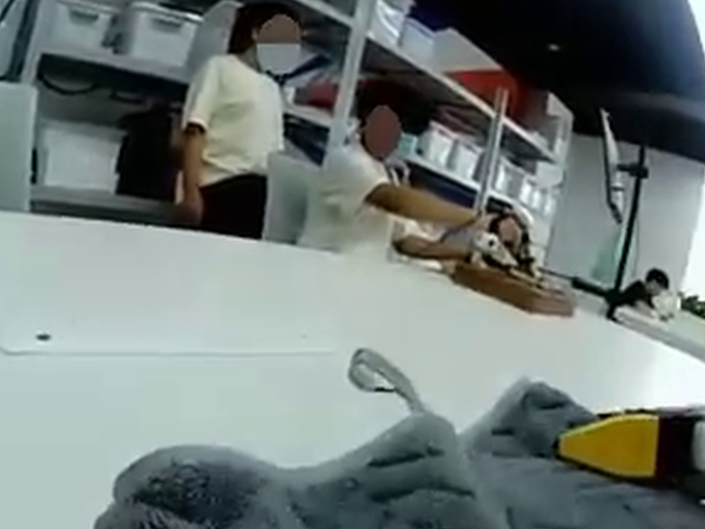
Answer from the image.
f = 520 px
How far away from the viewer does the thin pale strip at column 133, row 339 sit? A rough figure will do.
about 33 cm

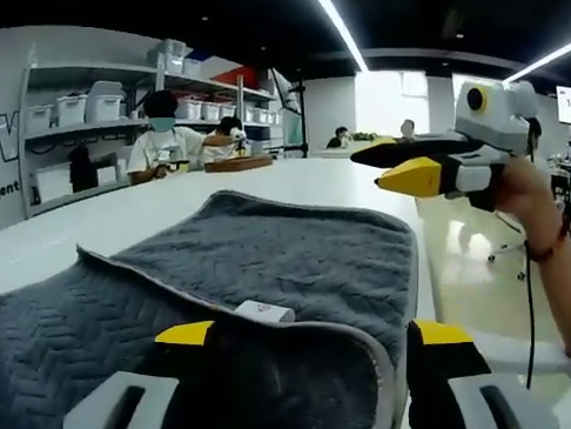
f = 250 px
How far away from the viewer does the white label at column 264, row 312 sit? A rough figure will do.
about 14 cm

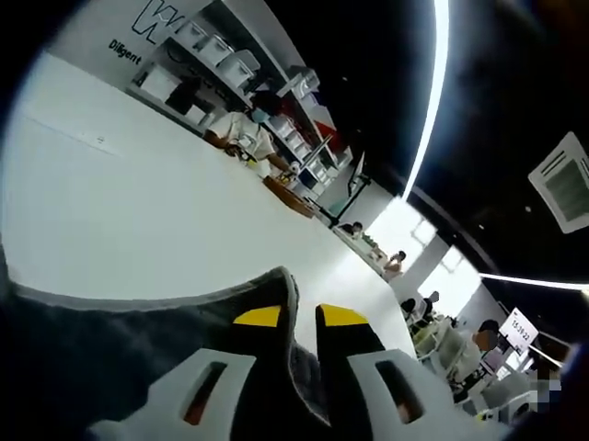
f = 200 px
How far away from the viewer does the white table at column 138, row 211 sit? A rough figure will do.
about 14 cm

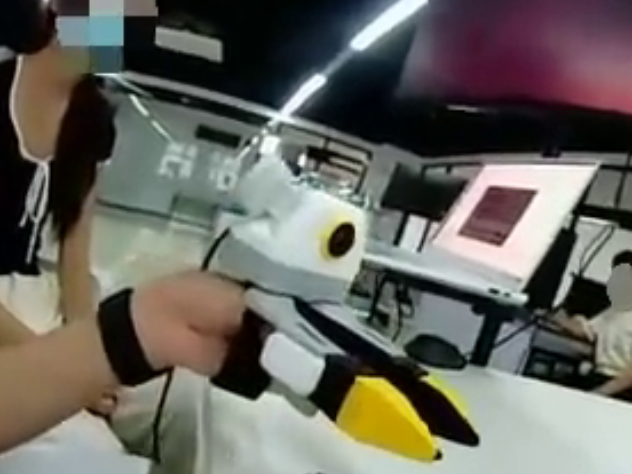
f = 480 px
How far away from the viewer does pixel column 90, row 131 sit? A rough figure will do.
about 74 cm

